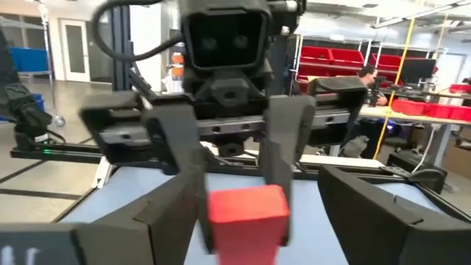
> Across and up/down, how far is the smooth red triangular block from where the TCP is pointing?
Left 0.5 centimeters and down 1.1 centimeters.
